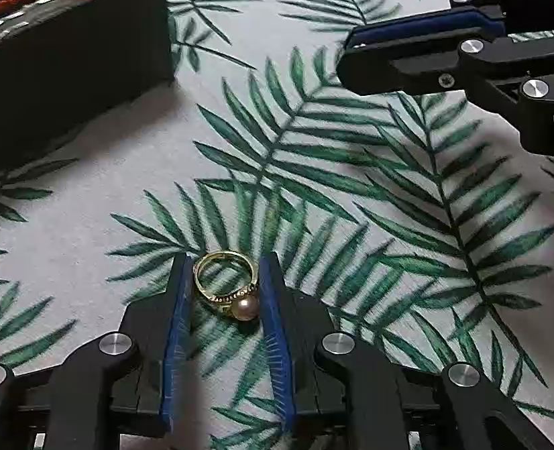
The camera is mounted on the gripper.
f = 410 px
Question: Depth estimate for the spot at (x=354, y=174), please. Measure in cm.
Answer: 16.0cm

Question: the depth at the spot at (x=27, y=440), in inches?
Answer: 2.5in

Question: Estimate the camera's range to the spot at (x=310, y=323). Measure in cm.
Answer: 9.5cm

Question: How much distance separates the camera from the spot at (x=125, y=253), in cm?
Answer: 13.4cm

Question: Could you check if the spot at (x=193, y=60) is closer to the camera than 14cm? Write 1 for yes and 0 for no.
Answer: 0

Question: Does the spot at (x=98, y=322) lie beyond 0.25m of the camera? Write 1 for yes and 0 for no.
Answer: 0

